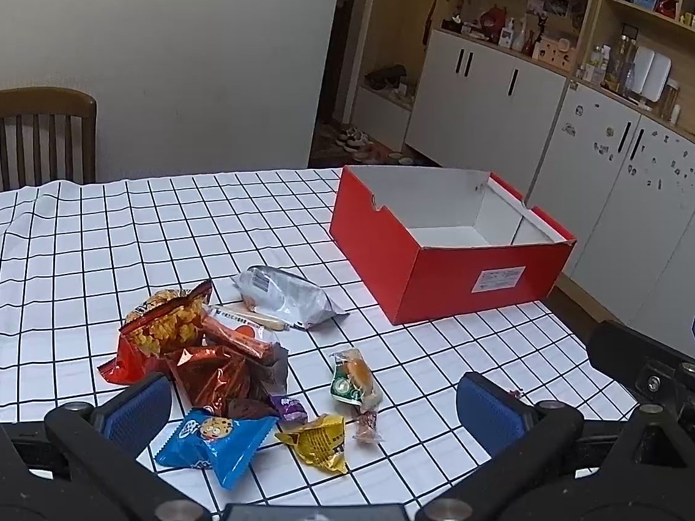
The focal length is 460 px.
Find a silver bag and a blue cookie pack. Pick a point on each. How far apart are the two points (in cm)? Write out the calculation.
Silver bag: at (286, 298), depth ≈ 51.4 cm
Blue cookie pack: at (216, 438), depth ≈ 31.8 cm
Difference across the image ≈ 10.2 cm
Depth difference = 51.4 − 31.8 = 19.6 cm
Total distance = √(difference across the image² + depth difference²) = √(10.2² + 19.6²) = 22.1 cm
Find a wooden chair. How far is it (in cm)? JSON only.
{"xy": [24, 139], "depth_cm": 108.4}
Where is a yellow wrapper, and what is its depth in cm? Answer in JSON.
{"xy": [317, 441], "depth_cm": 35.6}
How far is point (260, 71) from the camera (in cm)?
137.7
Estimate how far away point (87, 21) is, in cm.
101.1
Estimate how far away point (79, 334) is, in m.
0.430
